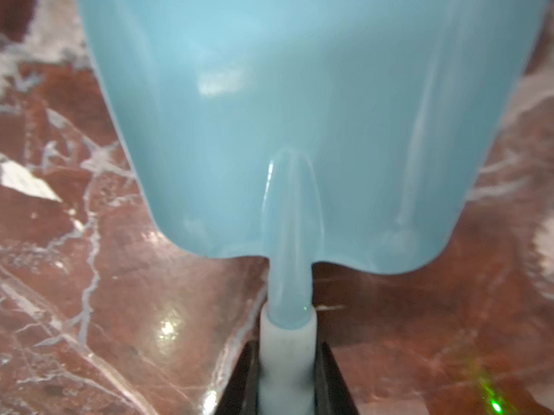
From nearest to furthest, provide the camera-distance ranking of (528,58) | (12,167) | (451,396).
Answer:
1. (528,58)
2. (12,167)
3. (451,396)

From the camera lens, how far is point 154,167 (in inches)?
2.89

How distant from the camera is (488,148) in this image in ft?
0.215

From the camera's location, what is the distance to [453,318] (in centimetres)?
9.2

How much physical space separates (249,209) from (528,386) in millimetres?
139

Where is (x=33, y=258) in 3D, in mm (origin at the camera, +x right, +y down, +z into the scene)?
(-86, 17, 93)

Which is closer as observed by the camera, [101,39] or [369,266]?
[101,39]

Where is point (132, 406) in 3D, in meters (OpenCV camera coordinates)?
(-0.071, 0.091, 0.128)

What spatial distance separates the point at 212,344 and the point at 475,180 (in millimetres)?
108

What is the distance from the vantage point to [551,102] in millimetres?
61

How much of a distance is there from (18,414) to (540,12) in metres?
0.253

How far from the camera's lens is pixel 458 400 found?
11.2cm

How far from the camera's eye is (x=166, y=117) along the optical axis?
0.220 ft

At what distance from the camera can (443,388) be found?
109 millimetres

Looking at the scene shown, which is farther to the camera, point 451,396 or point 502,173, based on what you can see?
point 451,396

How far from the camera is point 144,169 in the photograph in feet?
0.243

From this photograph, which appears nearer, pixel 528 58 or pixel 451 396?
pixel 528 58

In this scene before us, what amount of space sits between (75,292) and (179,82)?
0.085 m

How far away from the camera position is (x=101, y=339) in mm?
108

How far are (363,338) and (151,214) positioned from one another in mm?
89

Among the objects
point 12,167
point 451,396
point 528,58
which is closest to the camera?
point 528,58

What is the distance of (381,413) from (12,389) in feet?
0.585

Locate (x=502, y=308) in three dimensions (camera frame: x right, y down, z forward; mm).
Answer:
(81, 34, 89)
